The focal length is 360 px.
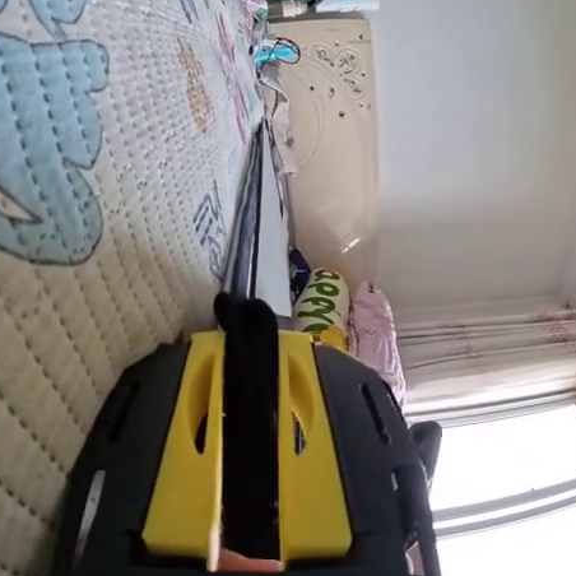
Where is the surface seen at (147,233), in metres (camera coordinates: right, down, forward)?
(-0.071, -0.029, 0.174)

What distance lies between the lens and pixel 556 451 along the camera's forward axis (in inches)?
86.19

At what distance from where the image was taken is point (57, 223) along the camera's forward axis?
0.330ft

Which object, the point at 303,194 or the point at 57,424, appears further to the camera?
the point at 303,194

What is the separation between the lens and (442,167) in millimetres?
2609

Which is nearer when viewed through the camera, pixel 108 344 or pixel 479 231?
pixel 108 344

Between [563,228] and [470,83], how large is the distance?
158.6 centimetres

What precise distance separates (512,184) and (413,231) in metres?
0.946

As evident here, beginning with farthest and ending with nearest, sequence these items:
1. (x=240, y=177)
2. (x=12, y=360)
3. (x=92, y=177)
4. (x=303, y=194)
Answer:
(x=303, y=194)
(x=240, y=177)
(x=92, y=177)
(x=12, y=360)

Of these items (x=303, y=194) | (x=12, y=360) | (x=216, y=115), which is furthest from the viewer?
(x=303, y=194)

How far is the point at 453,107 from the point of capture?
7.667ft

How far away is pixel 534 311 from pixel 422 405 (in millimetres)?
1556

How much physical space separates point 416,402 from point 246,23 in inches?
101.18

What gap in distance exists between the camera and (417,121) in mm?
2430

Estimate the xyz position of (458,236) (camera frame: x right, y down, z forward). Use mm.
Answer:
(1467, -464, 2925)

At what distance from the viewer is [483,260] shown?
3034 millimetres

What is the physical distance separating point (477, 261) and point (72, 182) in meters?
3.447

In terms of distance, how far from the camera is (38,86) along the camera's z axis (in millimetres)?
89

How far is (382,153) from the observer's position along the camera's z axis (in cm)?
257.9

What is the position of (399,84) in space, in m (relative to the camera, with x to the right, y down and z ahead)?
(0.804, -1.439, 2.286)

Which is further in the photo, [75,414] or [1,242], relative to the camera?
[75,414]

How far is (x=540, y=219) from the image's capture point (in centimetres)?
274.3

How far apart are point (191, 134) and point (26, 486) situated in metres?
0.250
